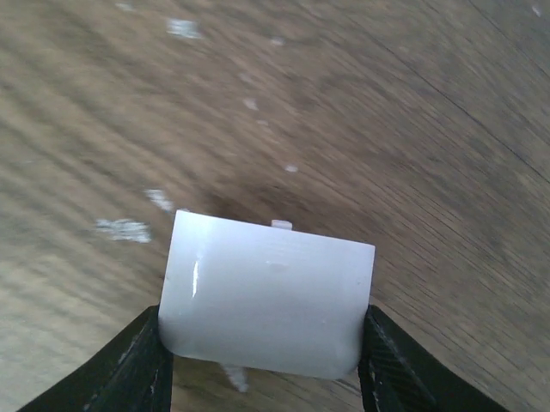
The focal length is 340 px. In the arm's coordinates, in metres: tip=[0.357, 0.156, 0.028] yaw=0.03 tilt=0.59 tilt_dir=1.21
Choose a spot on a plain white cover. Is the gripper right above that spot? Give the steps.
Plain white cover: pixel (259, 296)
Going straight down, the gripper lands at: (278, 326)
Gap right in the image ≈ -0.009 m
Gap up in the image ≈ 0.011 m
Image right, in the arm's axes = (cos(yaw), sin(yaw)) = (cos(0.03), sin(0.03)) = (1.000, 0.030)
Image up, in the arm's axes = (-sin(yaw), cos(yaw)) = (-0.030, 1.000)
Move = gap right × image right + gap up × image up = -0.009 × (1.000, 0.030) + 0.011 × (-0.030, 1.000) = (-0.009, 0.011) m
Goal = tip + move = (0.357, 0.156) + (-0.009, 0.011) = (0.348, 0.167) m
Length of the move = √((-0.009)² + 0.011²) = 0.014 m
Lined up (within 0.02 m)? 0.014 < 0.02, so yes
